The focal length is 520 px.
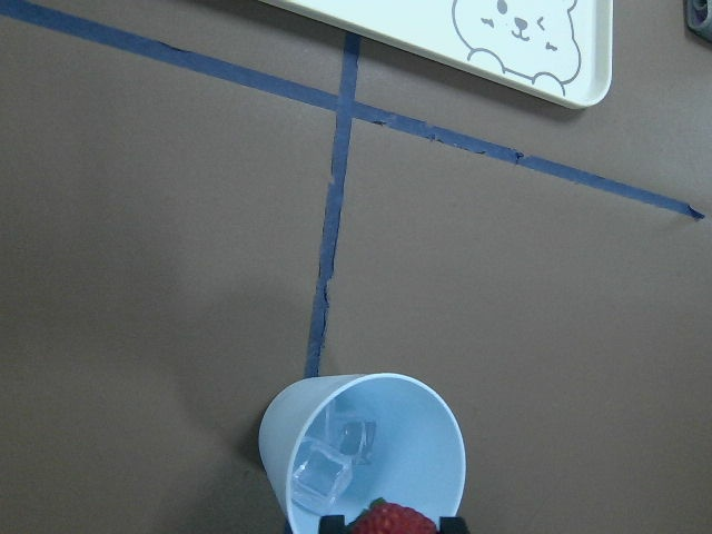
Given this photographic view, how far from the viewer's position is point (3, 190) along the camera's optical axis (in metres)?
0.224

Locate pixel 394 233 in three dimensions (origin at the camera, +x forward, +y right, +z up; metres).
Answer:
(0.301, 0.022, 0.022)

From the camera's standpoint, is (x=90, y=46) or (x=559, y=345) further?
(x=559, y=345)

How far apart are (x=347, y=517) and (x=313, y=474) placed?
0.026 metres

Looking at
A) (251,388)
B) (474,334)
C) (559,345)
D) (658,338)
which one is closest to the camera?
(251,388)

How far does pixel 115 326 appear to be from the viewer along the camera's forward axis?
238mm

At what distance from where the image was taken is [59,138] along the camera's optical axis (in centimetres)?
23.5

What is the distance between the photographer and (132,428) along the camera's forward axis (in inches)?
9.33

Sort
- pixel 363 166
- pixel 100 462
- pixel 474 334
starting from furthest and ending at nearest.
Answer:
pixel 474 334, pixel 363 166, pixel 100 462

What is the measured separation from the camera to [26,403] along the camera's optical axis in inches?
8.70

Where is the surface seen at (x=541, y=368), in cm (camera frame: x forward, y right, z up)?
(33.8, 12.0, -6.5)

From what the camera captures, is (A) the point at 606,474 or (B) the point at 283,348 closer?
(B) the point at 283,348

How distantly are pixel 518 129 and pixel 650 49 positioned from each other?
0.164 metres

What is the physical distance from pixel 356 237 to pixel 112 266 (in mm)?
125

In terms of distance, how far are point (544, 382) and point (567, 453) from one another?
1.99 inches

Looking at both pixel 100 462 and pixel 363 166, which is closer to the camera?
pixel 100 462

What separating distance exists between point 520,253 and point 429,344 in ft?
0.297

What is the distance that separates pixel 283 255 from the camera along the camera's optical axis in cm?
27.3

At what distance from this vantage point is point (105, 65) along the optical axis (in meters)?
0.245

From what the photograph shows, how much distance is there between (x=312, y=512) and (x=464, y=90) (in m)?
0.261

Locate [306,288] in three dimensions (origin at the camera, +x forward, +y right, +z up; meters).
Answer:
(0.277, -0.027, -0.010)

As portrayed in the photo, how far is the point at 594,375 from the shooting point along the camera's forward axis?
0.357m

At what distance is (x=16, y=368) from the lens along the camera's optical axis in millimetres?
221
